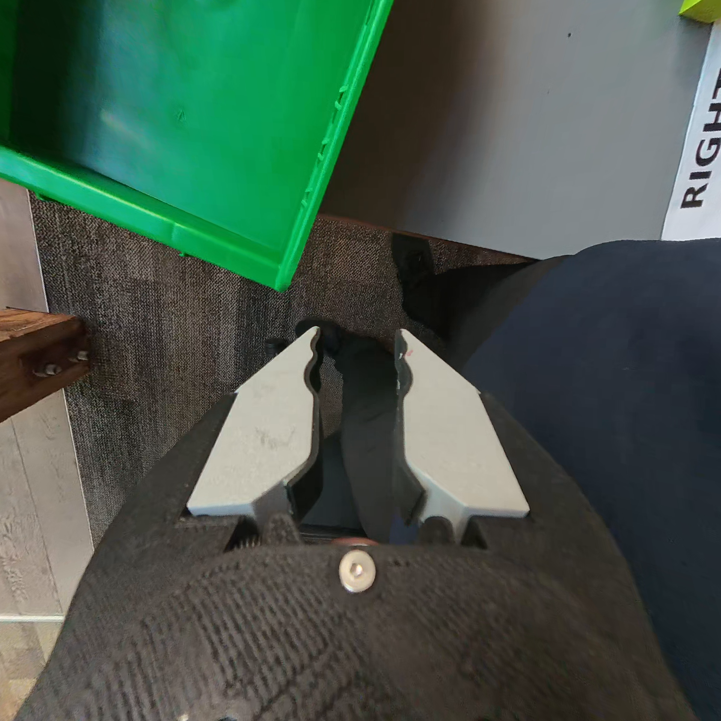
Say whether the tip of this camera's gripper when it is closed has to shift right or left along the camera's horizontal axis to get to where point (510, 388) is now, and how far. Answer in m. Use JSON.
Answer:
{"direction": "right", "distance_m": 0.104}

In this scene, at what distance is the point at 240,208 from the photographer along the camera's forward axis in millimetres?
223

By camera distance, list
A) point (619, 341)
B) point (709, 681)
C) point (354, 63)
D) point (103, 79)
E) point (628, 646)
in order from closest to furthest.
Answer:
point (628, 646) → point (709, 681) → point (354, 63) → point (619, 341) → point (103, 79)

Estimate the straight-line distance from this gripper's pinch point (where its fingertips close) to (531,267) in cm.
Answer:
20.4

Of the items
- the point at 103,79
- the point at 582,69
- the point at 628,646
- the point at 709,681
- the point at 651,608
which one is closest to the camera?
the point at 628,646

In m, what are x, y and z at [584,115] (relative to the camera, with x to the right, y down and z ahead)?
(0.169, -0.184, 0.228)

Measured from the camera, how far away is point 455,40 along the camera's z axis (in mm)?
205

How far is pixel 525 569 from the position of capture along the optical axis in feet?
0.175

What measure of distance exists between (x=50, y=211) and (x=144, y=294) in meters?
0.276

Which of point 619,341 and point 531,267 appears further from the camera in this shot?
point 531,267

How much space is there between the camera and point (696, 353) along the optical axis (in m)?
0.140

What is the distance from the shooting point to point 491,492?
6.6 cm

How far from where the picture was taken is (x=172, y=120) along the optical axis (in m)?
0.202

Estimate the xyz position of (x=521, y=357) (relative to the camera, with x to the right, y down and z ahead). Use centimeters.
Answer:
(11.5, -0.2, 21.7)

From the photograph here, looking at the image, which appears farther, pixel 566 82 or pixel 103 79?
pixel 566 82

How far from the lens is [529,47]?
0.689 feet

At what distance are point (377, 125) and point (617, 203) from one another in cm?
20.9

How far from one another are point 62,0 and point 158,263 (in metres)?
0.790

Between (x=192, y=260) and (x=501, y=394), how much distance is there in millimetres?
923

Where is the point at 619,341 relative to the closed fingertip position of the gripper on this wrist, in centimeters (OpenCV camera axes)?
(14.6, 0.4, 1.8)

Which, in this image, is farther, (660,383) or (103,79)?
(103,79)

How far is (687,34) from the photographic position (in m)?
0.215

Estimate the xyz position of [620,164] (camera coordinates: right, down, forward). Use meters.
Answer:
(0.208, -0.157, 0.243)

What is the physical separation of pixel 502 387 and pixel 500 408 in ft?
0.459

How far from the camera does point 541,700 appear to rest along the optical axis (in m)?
0.038

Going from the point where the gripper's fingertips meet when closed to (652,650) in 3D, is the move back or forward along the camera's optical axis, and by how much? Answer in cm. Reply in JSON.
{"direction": "back", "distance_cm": 10.7}

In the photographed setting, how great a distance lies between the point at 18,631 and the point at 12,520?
0.694 metres
